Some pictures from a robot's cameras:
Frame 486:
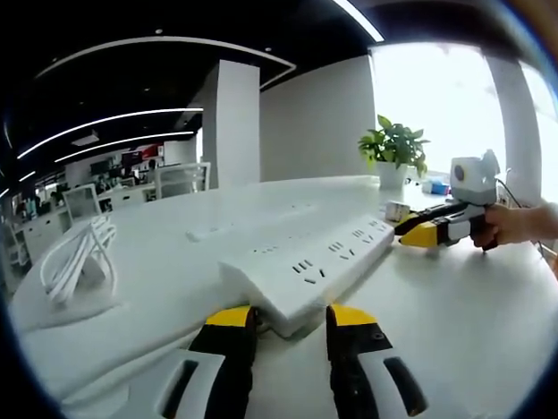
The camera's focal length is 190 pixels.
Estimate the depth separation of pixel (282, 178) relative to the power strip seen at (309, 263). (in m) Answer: ~3.16 m
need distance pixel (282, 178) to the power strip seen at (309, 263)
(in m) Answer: ~3.22 m
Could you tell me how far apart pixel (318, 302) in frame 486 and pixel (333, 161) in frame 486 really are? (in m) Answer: ~2.59 m
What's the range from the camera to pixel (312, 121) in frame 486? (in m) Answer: ~2.60 m
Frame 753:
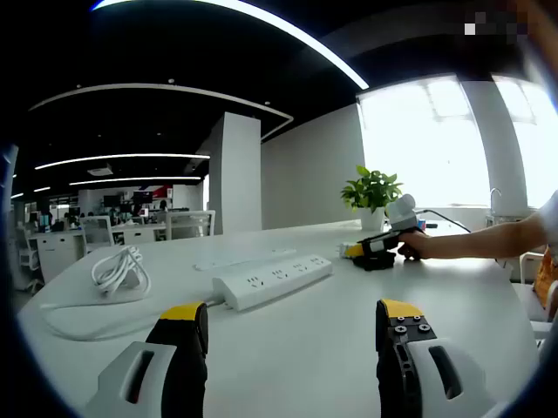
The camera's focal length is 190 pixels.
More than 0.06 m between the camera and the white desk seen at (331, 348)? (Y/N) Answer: Y
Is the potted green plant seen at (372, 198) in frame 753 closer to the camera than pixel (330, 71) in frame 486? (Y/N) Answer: Y
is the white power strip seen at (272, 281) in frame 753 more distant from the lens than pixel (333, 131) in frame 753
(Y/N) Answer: N
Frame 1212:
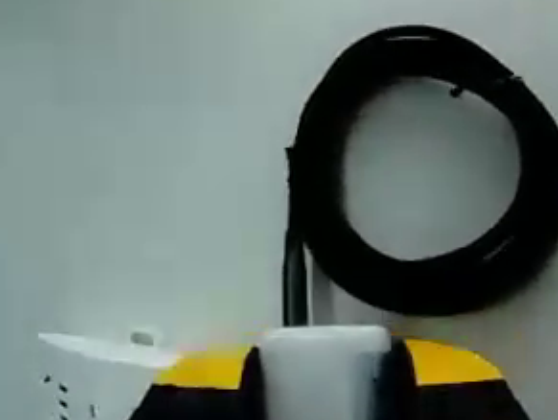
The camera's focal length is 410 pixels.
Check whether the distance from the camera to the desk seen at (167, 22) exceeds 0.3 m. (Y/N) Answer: N
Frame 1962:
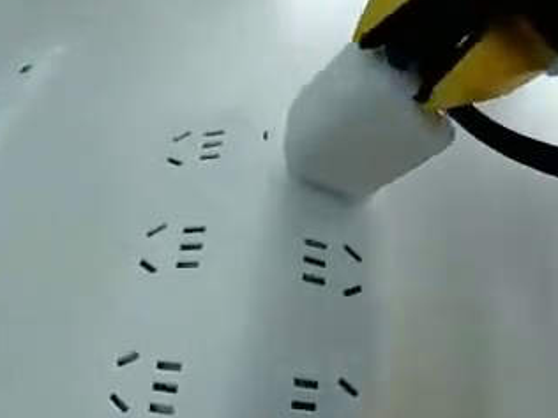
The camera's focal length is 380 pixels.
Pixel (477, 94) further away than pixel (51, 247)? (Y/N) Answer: N
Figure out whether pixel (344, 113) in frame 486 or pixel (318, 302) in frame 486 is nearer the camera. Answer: pixel (318, 302) in frame 486
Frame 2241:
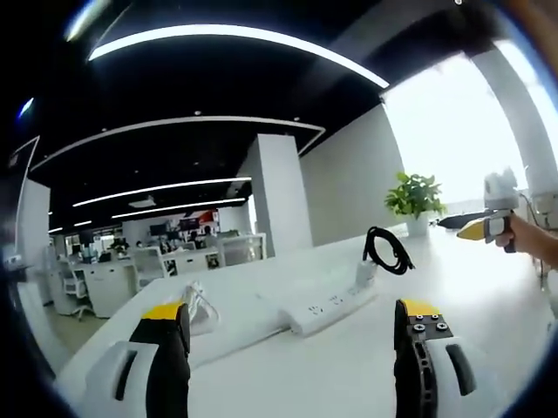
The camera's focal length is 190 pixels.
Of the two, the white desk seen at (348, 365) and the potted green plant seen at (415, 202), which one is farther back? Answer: the potted green plant
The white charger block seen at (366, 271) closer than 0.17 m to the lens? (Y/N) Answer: N
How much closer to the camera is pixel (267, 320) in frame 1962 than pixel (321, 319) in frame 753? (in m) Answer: 0.09 m
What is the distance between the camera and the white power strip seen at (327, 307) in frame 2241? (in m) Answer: ~0.28 m
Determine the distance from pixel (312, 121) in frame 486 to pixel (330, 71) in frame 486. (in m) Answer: ~0.86 m
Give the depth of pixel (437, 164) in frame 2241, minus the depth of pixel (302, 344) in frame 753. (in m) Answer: 1.45 m
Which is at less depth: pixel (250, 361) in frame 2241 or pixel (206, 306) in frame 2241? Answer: pixel (250, 361) in frame 2241
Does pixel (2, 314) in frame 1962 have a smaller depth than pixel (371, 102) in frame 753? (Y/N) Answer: Y
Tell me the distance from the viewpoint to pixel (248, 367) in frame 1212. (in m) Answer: ~0.10 m
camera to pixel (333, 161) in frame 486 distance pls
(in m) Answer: ~2.49 m
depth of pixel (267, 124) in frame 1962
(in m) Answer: ~0.15 m
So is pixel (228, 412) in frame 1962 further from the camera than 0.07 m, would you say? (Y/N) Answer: Y
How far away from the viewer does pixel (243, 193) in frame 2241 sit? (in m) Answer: ~5.34 m
